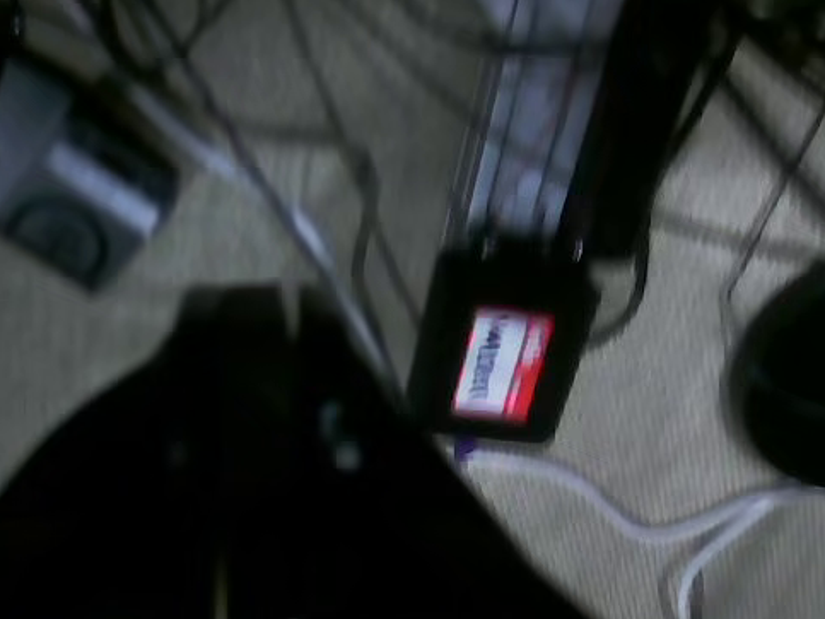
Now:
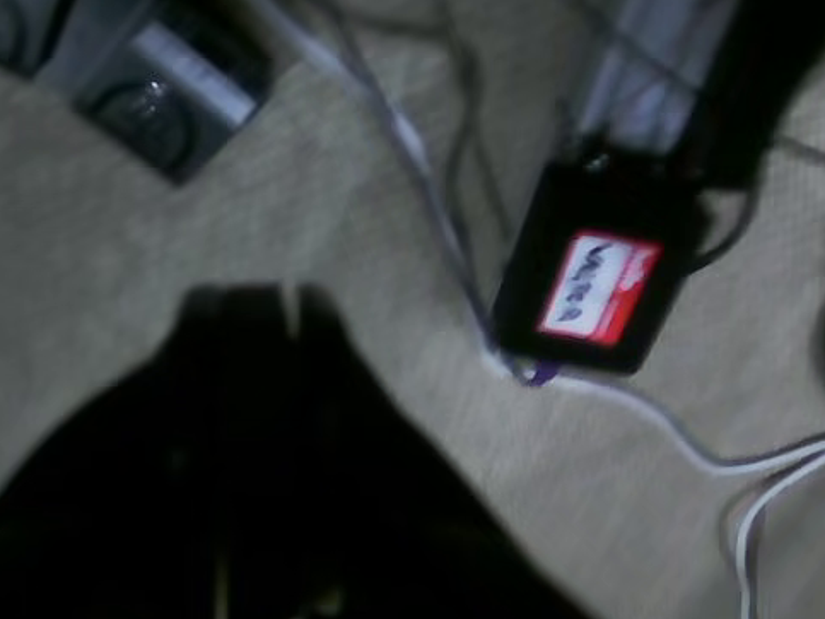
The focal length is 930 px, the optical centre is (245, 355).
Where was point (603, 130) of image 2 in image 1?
[490, 218]
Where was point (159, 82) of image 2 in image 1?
[70, 198]
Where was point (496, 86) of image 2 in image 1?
[391, 182]
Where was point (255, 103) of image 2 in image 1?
[162, 212]
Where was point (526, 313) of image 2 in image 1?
[440, 393]
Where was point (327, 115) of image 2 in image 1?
[232, 220]
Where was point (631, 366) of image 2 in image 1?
[545, 438]
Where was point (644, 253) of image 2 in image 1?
[539, 328]
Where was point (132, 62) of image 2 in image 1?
[43, 180]
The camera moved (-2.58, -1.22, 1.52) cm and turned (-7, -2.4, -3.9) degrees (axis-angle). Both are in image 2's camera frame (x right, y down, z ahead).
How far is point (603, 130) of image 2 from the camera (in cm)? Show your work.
Match in image 1: (490, 218)
Lens distortion: small
With the camera's turn undone = (490, 218) rotated by (7, 2.4, 3.9) degrees = (552, 116)
Parallax in x = 552 - 603 = -51 px
Pixels from centre = 552 - 245 = 307 px
Depth = (focal length * move right - pixels from centre * move ahead) / parallax = (930 * (-2.58) - 307 * 1.52) / (-51) = (-2399.4 - 466.64) / (-51) = -2866.04 / (-51) = 56.2 cm
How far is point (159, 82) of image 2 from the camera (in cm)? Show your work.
Match in image 1: (70, 198)
Lens distortion: small
With the camera's turn undone = (70, 198) rotated by (7, 2.4, 3.9) degrees = (121, 69)
Parallax in x = 121 - 159 = -38 px
Pixels from centre = 121 - 245 = -124 px
Depth = (focal length * move right - pixels from centre * move ahead) / parallax = (930 * (-2.58) - (-124) * 1.52) / (-38) = (-2399.4 - (-188.48)) / (-38) = -2210.92 / (-38) = 58.2 cm
